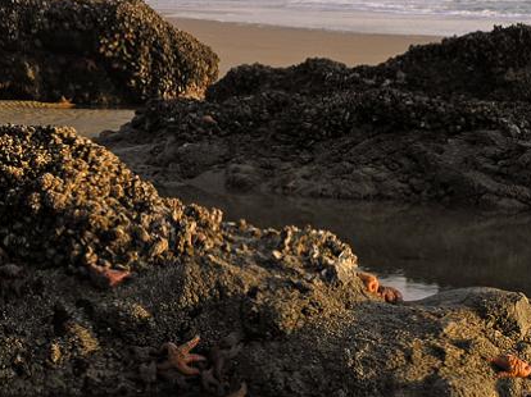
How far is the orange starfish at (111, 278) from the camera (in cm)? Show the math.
Opposite edges: (90, 270), (132, 276)
True size ≈ 19.8 cm
Size in pixels = √((132 − 90)² + (276 − 270)²) = 42 px
Focal length ≈ 1130 px
Depth = focal length × true size / size in pixels = 1130 × 19.8 / 42 = 532.7 cm
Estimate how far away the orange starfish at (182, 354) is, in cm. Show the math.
Opposite edges: (161, 359), (206, 359)
True size ≈ 19.9 cm
Size in pixels = 206 − 161 = 45 px
Depth = focal length × true size / size in pixels = 1130 × 19.9 / 45 = 499.7 cm
